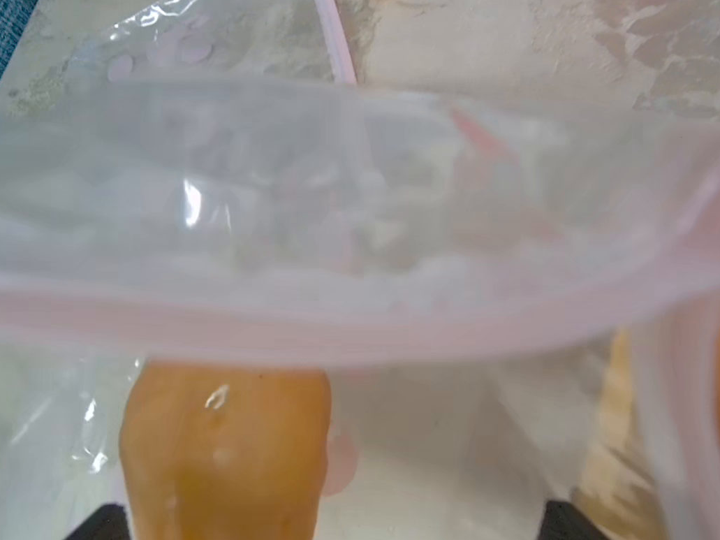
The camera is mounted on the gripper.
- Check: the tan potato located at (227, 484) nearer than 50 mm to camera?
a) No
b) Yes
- a)
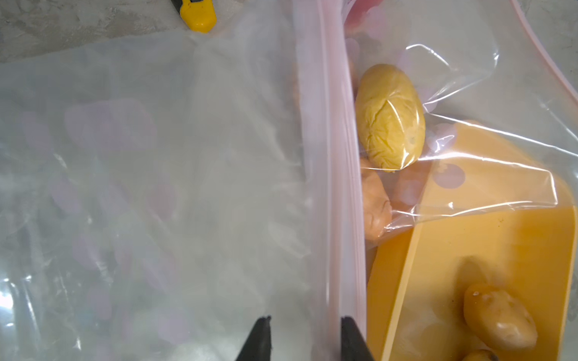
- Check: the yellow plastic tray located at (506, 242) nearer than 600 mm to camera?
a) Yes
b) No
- a)
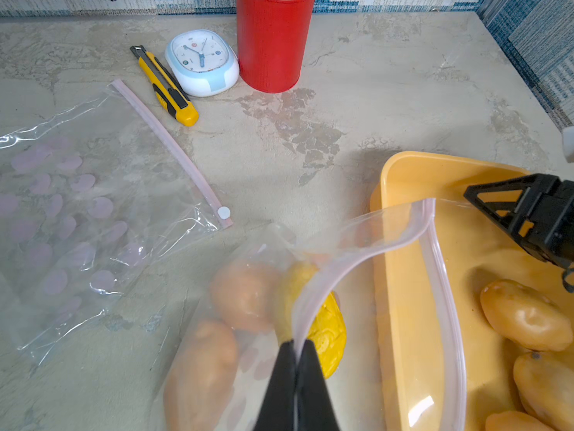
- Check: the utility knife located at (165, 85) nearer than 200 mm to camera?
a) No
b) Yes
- a)
